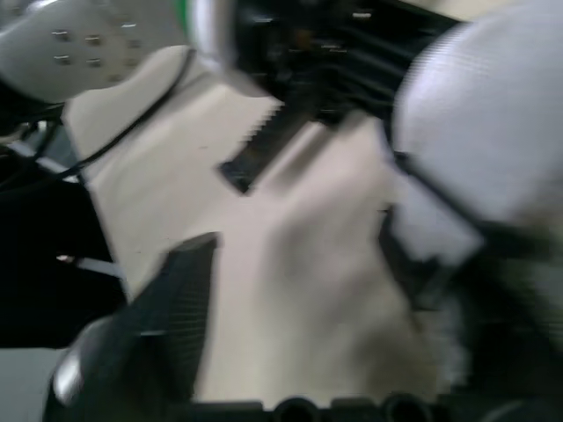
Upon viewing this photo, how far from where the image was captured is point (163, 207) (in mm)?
191

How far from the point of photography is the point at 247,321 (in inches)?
5.30

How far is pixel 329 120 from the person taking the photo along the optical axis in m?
0.135

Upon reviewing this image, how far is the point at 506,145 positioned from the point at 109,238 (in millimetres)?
203

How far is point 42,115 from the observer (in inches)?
7.33

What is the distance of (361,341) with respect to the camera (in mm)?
112

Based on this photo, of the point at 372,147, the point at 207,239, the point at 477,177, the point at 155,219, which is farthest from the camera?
the point at 155,219

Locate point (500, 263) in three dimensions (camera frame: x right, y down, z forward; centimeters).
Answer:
(4.2, 1.0, 6.6)

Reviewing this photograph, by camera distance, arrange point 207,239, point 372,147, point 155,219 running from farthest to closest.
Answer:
point 155,219 → point 372,147 → point 207,239

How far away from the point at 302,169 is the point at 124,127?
16.2cm

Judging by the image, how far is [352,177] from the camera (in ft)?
0.463

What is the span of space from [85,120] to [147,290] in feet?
0.870

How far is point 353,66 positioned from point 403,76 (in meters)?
0.018

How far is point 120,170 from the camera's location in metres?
0.227

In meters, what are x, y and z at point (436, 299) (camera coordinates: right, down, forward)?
(0.033, 0.018, 0.072)

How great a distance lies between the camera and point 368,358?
0.356 ft

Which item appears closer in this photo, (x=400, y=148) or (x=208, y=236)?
(x=400, y=148)

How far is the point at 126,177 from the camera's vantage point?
22.1cm

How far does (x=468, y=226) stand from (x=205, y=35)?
99 mm

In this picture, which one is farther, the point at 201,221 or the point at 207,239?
the point at 201,221

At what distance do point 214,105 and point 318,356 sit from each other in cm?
15.7

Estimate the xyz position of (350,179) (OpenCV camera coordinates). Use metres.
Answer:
(0.028, -0.013, 0.141)

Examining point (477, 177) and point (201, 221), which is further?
point (201, 221)
